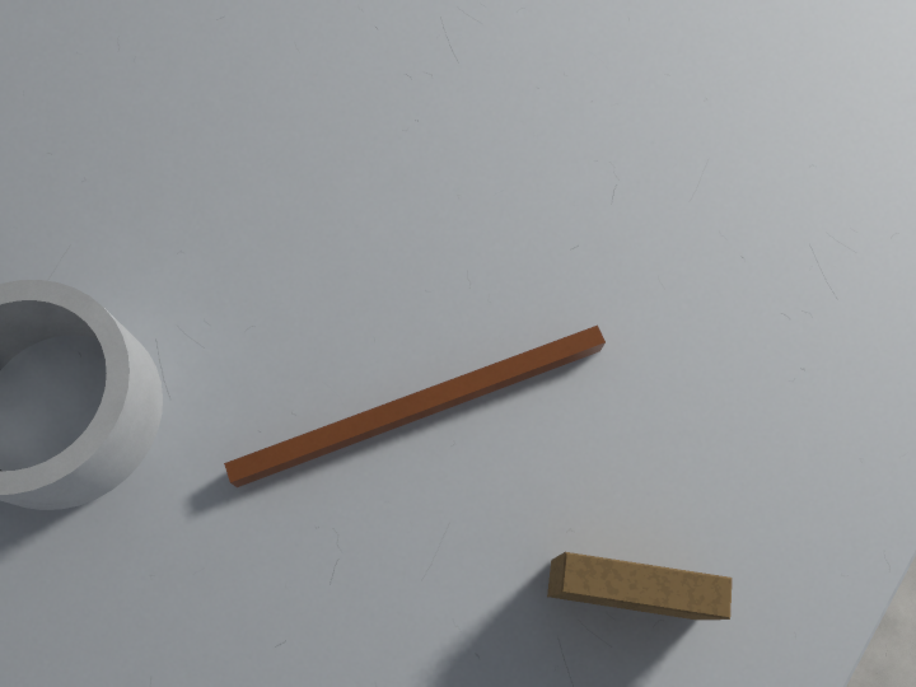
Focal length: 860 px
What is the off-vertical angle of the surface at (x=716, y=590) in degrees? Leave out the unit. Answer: 90
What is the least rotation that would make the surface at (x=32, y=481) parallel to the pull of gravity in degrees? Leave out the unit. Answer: 89
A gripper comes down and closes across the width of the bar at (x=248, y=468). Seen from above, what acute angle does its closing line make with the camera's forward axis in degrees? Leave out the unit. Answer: 21
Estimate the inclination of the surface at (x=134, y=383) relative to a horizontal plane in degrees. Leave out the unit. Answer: 89
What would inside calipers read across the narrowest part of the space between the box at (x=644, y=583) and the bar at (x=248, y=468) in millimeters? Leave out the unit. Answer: 84
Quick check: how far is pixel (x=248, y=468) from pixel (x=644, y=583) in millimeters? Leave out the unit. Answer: 181
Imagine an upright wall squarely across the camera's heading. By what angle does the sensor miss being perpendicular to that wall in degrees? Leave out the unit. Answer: 18
